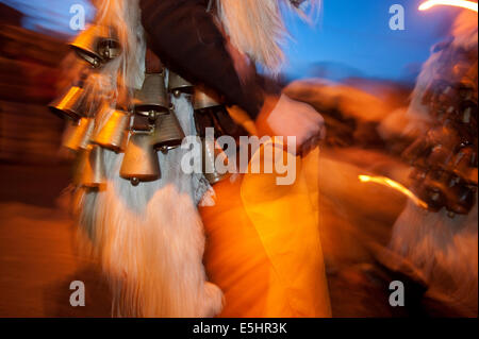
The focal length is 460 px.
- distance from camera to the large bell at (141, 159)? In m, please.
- 0.877 metres
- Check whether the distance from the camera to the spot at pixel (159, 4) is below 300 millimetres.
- no
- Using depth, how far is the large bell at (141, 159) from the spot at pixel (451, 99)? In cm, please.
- 84.5 centimetres
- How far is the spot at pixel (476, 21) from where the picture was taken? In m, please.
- 1.197 metres
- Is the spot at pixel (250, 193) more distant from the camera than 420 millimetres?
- yes
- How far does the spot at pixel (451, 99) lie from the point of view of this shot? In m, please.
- 1.223 metres
